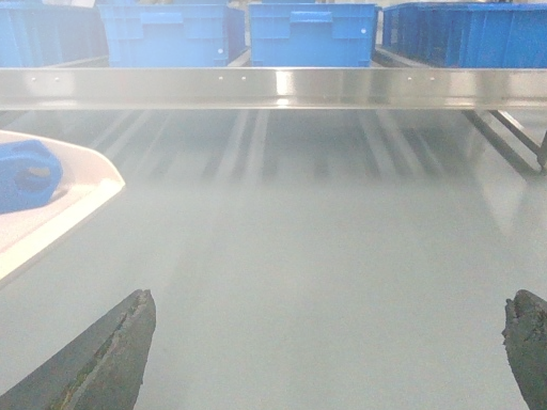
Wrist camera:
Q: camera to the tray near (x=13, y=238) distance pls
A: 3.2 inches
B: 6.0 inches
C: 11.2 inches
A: C
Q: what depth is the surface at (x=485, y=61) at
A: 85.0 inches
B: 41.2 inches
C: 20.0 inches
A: B
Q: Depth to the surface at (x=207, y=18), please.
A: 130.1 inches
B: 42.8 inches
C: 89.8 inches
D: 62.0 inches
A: B
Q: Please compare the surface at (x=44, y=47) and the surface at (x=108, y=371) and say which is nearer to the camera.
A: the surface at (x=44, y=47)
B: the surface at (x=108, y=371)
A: B
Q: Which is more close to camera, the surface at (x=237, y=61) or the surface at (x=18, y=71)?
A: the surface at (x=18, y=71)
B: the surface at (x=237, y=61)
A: A
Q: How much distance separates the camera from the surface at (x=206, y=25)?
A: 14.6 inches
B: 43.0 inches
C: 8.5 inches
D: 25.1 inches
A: B
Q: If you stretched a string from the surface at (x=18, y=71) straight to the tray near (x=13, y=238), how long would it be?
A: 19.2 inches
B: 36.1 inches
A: B
